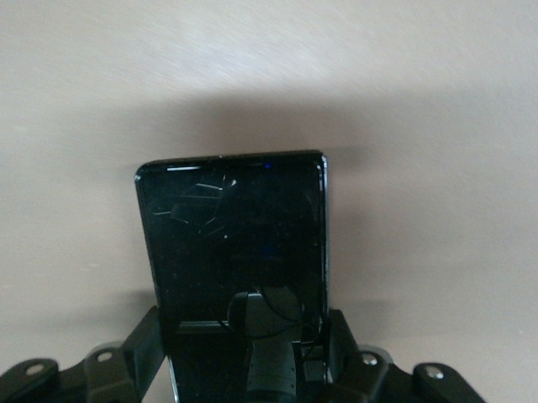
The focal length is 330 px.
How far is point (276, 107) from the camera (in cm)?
12.5
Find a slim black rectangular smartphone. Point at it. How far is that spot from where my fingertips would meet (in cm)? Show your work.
Where the fingertips would meet: pixel (249, 321), depth ≈ 16.4 cm
Slim black rectangular smartphone: pixel (236, 222), depth ≈ 12.0 cm
Ahead = object depth − fingertip depth = 12.0 − 16.4 = -4.4 cm
Right of the fingertips ≈ -0.2 cm
Down from the fingertips ≈ -5.2 cm
Distance = √(ahead² + right² + down²) = √((-4.4)² + (-0.2)² + (-5.2)²) = 6.8 cm
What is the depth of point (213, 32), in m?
0.12
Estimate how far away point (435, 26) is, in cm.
11.6
